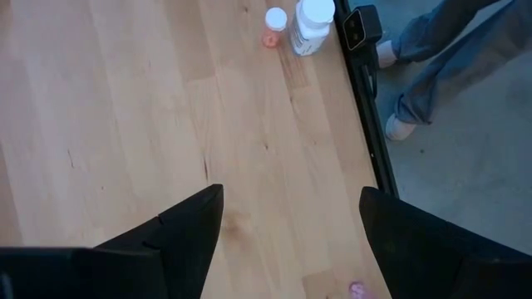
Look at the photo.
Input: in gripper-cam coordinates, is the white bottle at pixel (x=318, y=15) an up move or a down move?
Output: up
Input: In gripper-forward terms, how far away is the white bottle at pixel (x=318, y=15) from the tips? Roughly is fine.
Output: 26 cm
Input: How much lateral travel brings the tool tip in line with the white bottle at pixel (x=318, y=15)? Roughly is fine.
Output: 5 cm to the right
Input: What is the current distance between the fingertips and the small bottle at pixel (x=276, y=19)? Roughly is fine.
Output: 29 cm
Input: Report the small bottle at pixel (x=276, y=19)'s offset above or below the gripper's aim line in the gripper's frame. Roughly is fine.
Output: 10 cm up
